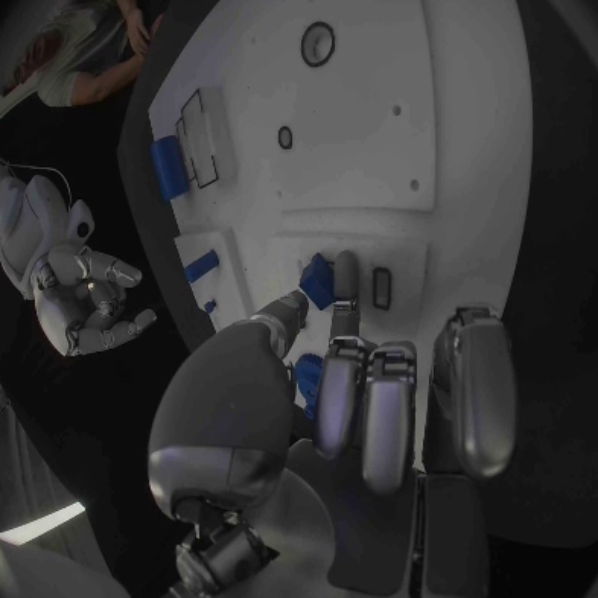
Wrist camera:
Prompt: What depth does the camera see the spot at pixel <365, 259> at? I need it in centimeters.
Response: About 12.3 centimeters from the camera.

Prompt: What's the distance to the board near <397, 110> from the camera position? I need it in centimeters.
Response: Estimated at 7.8 centimeters.

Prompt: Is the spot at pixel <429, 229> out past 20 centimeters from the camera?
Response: no

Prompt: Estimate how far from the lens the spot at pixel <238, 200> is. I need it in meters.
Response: That's 0.183 meters.

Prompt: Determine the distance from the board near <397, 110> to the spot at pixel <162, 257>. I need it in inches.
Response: Around 20.0 inches.

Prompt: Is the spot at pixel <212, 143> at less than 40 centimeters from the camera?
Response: yes

